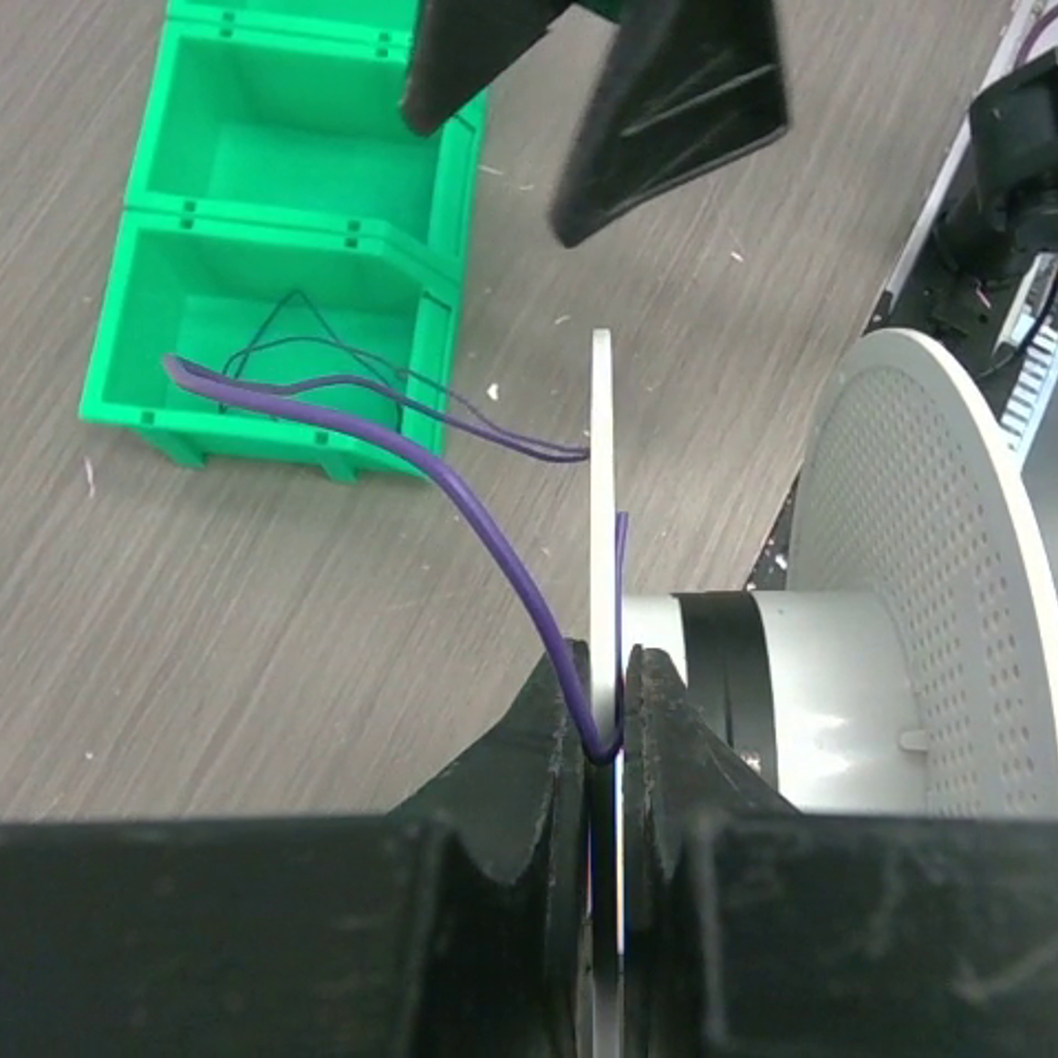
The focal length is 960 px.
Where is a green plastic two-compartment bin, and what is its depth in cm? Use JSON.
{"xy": [263, 241], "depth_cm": 51.5}
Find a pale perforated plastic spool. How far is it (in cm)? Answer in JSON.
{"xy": [911, 508], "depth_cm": 18.2}
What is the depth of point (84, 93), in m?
0.608
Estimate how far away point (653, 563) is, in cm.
58.1
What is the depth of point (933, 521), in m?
0.171
